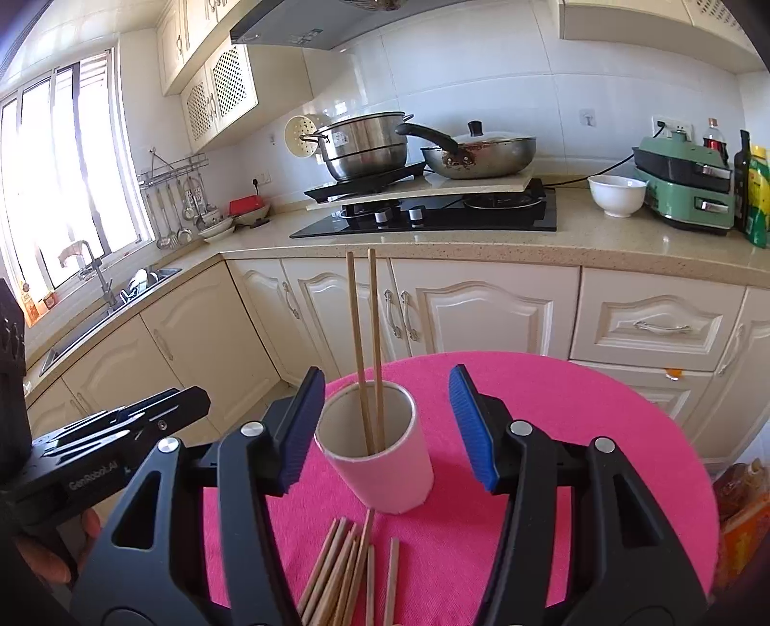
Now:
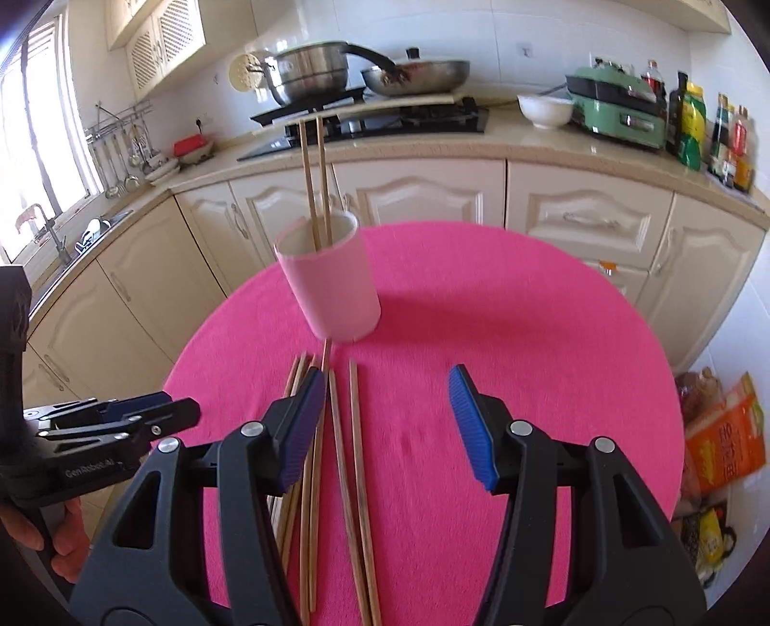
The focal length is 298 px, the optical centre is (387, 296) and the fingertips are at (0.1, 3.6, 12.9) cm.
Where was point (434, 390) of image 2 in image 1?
[476, 579]
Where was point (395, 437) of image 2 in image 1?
[428, 619]
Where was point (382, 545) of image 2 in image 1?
out of view
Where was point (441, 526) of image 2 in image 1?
out of view
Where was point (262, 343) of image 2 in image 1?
[300, 492]
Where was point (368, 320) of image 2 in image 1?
[417, 493]
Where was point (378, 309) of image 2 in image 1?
[431, 477]
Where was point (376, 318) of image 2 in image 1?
[427, 489]
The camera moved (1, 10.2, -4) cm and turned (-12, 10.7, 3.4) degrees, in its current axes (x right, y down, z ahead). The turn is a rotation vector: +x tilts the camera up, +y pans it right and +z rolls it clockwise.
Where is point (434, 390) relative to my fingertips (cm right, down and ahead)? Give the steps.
Match in image 1: (476, 579)
Lens distortion: too large to triangulate
Depth ≈ 23.4 cm
Right of the camera ≈ 3.8 cm
Down from the camera ≈ 7.7 cm
Offset = (right, down, depth) - fingertips = (3.8, 7.7, 23.4) - (0.1, 3.6, 12.9) = (3.7, 4.1, 10.5) cm
Is that point where the fingertips would close? no
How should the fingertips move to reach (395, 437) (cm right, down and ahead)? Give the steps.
Match in image 1: (428, 619)
Lens distortion: too large to triangulate
Depth ≈ 20.8 cm
Right of the camera ≈ 0.6 cm
Down from the camera ≈ 10.7 cm
Offset = (right, down, depth) - fingertips = (0.6, 10.7, 20.8) - (0.1, 3.6, 12.9) = (0.5, 7.1, 7.9) cm
Is that point where the fingertips would close? no
